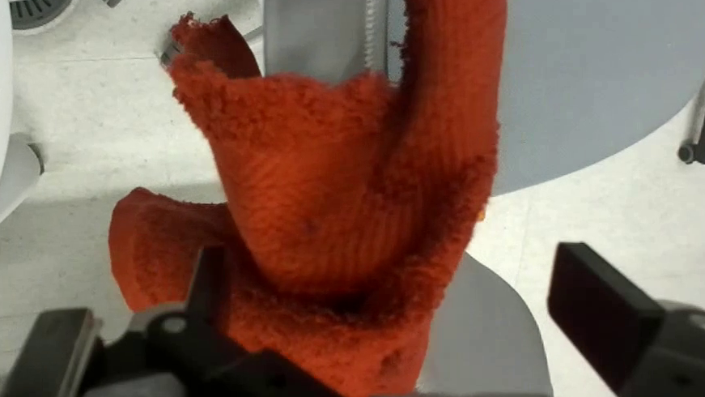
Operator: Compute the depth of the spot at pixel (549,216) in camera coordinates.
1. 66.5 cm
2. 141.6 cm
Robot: 2
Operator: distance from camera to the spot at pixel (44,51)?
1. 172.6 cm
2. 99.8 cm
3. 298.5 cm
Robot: 2
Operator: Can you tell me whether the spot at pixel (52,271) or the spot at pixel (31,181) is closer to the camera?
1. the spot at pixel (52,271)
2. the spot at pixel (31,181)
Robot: 2
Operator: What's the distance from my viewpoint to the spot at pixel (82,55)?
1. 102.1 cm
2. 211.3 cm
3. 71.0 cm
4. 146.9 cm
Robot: 1
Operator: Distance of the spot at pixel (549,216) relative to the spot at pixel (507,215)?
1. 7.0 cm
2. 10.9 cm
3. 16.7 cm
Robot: 2
